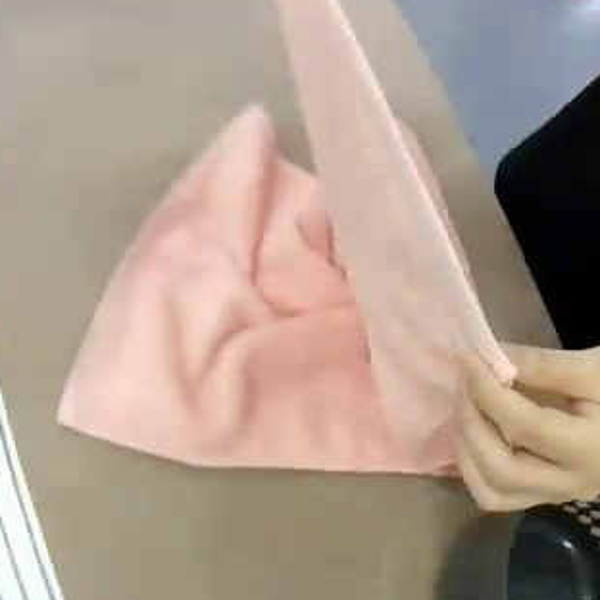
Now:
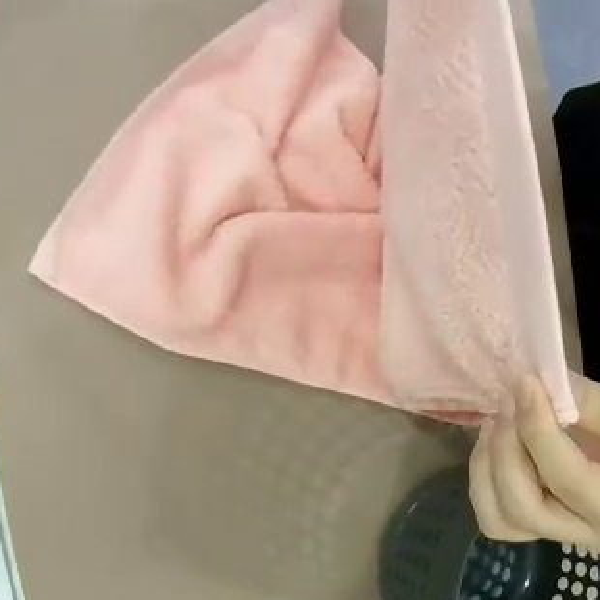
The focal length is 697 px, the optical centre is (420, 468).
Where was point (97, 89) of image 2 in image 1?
[83, 254]
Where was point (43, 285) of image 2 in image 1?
[73, 432]
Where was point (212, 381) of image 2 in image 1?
[245, 486]
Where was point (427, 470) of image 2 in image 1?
[461, 522]
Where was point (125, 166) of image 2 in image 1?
[124, 314]
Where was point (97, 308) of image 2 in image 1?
[126, 442]
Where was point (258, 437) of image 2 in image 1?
[298, 527]
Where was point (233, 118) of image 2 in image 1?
[208, 253]
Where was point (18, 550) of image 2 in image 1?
out of view
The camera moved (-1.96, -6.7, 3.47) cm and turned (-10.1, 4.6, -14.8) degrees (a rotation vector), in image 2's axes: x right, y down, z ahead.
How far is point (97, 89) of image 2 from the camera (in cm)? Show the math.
Match in image 1: (83, 254)
Lens distortion: too large to triangulate
Depth by eye: about 50.5 cm
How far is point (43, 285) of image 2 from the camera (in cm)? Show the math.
Match in image 1: (73, 432)
Lens distortion: too large to triangulate
Depth by eye: about 50.7 cm
